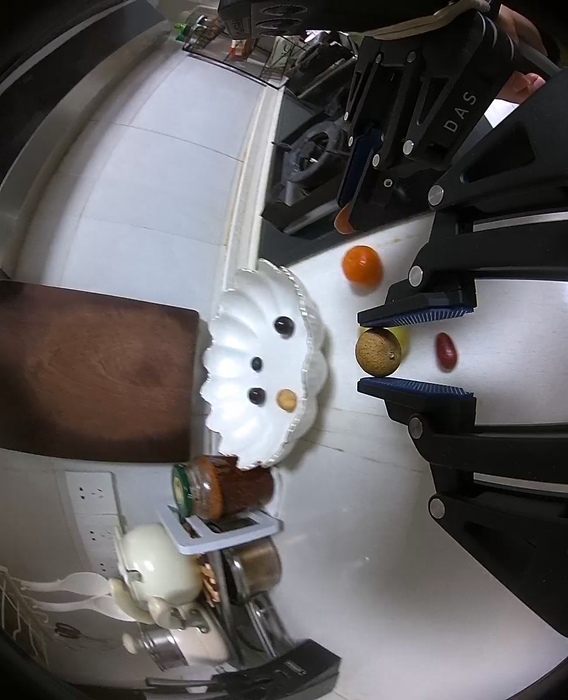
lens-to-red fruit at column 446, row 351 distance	20.2 centimetres
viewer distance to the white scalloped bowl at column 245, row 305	43.8 centimetres
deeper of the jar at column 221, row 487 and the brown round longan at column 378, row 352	the jar
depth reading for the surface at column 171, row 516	34.0 centimetres
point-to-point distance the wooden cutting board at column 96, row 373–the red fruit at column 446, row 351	45.4 centimetres
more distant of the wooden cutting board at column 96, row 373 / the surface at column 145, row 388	the surface at column 145, row 388
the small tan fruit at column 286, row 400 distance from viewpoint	34.1 centimetres
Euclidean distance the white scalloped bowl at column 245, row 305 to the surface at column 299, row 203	18.9 centimetres
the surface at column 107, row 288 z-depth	36.2 centimetres
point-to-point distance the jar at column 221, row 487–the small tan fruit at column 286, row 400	15.3 centimetres
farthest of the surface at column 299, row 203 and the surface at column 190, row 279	the surface at column 190, row 279
